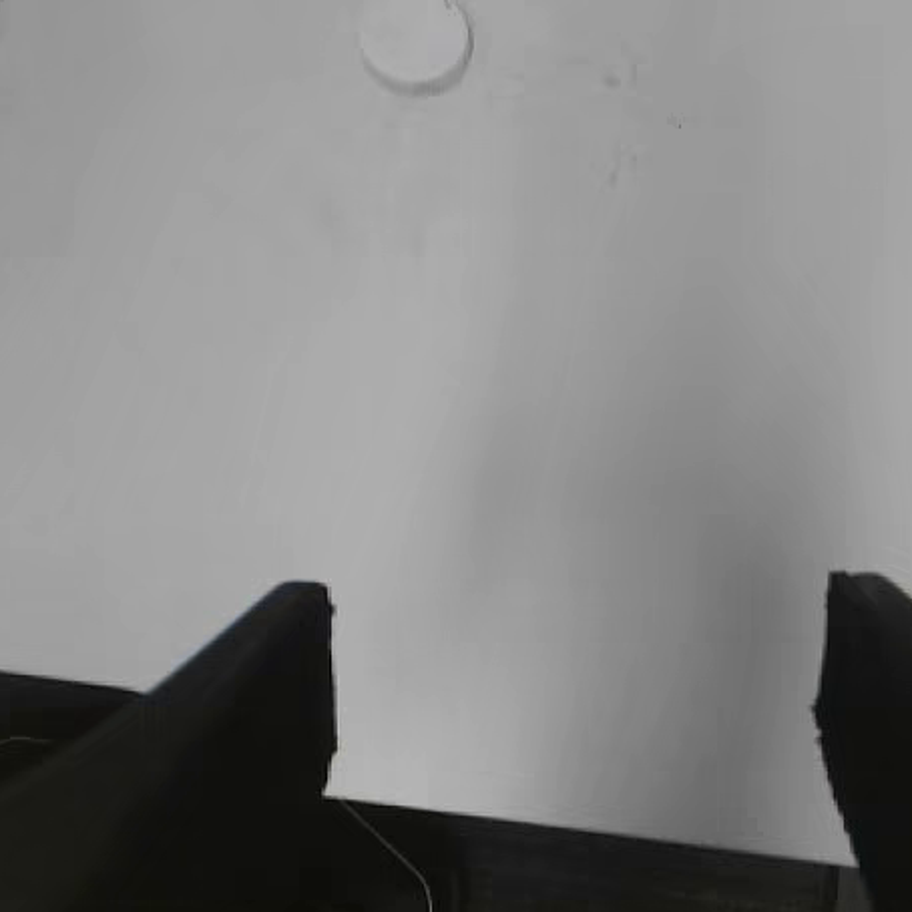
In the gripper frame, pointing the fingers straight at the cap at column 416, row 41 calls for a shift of 54 millimeters left and 58 millimeters up.
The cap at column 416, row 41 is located 297 millimeters from the end effector's fingertips.
